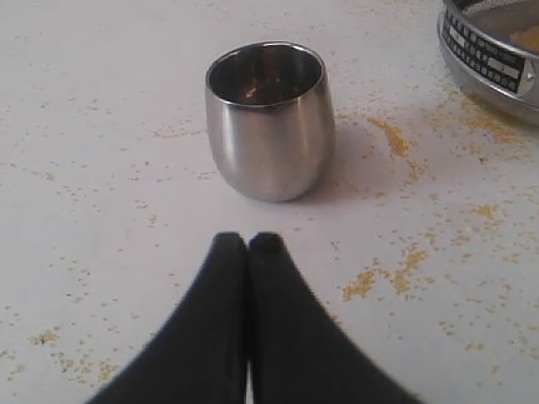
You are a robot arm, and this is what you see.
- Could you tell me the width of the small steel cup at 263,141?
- Roughly 2.7in
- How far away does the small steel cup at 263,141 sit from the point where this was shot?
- Roughly 12.4in
